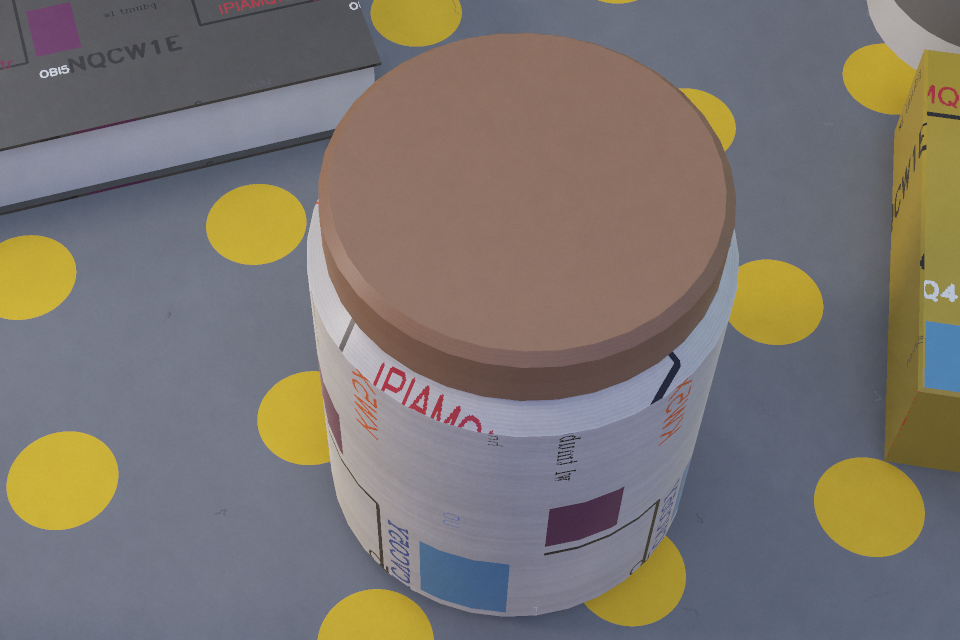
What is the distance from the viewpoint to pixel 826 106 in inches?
17.43

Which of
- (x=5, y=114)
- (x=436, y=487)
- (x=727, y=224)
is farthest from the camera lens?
(x=5, y=114)

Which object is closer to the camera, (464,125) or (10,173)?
(464,125)

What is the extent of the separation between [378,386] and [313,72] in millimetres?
143

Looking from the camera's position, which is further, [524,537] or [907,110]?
[907,110]

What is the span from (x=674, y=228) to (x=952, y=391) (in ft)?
0.332

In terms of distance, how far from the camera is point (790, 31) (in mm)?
457

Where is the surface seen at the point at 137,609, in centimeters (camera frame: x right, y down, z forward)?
(-7.5, 6.3, 36.1)

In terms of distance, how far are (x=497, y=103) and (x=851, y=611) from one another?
0.144m

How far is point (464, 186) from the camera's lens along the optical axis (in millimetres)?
292

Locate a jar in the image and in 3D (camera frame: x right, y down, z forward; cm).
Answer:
(518, 316), at (0.6, -0.1, 27.8)

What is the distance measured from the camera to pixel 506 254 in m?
0.285

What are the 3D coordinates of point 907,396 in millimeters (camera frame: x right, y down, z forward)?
(95, 17, 367)

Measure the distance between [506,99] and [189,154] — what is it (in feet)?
0.475

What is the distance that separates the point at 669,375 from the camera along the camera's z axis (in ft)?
0.962

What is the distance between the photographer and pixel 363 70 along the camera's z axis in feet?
1.373

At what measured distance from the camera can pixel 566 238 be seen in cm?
28.7

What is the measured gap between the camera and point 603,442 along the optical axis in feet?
0.968
